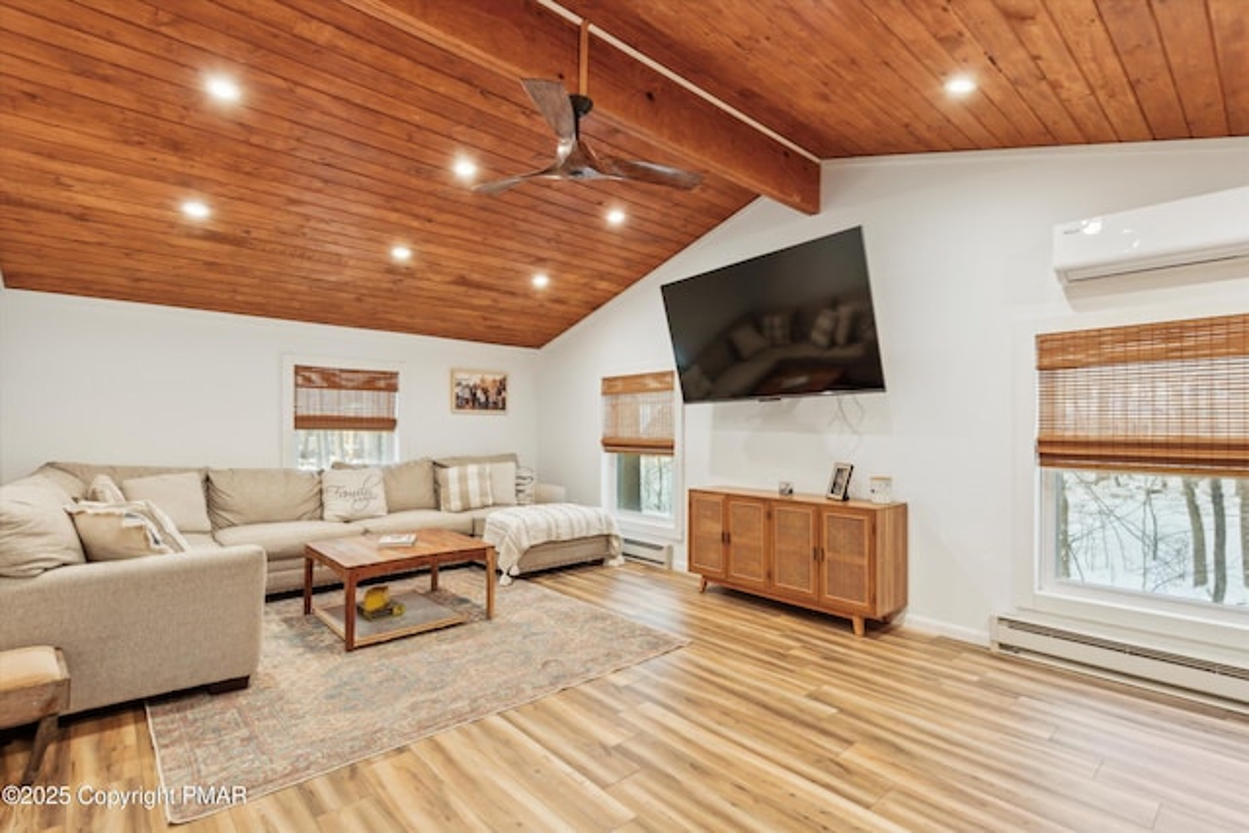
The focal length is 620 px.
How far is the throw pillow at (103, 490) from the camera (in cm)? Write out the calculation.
Opposite edges: (86, 496), (124, 496)
Actual size ~ 22.1 cm
Size in pixels = 124 - 86 = 38 px
Distance = focal length * actual size / size in pixels = 620 * 22.1 / 38 = 360.6 cm
